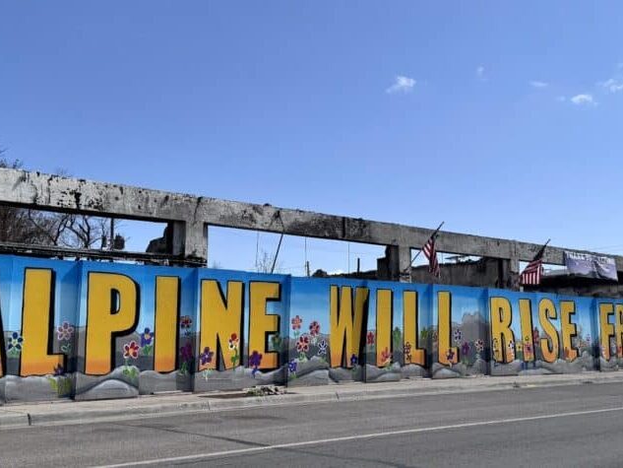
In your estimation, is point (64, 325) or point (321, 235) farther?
point (321, 235)

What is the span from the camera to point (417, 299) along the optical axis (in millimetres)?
20079

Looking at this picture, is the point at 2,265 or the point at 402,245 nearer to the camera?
the point at 2,265

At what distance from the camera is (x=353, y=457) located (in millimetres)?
7855

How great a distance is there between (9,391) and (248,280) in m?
5.75

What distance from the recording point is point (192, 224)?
16545 mm

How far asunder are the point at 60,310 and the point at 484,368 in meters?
13.7

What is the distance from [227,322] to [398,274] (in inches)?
272

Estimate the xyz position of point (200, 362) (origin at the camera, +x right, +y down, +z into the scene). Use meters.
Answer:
(-2.50, 2.88, 15.52)

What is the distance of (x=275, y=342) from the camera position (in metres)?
17.0

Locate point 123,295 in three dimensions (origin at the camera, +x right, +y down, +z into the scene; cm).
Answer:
(-394, 128, 1447)

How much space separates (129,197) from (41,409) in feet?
17.7

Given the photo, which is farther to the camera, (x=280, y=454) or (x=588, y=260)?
(x=588, y=260)

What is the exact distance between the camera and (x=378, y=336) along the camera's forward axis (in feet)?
62.4

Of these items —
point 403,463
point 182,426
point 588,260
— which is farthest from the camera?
point 588,260

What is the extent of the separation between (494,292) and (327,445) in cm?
1474

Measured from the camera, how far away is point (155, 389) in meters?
14.9

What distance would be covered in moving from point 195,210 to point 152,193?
3.77 feet

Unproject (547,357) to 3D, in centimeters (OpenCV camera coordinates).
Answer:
(826, 430, 2398)

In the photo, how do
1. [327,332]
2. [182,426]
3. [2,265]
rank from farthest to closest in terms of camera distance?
[327,332], [2,265], [182,426]

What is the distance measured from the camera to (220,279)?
1597 centimetres

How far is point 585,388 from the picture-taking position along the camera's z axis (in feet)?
62.2

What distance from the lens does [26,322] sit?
1316 cm
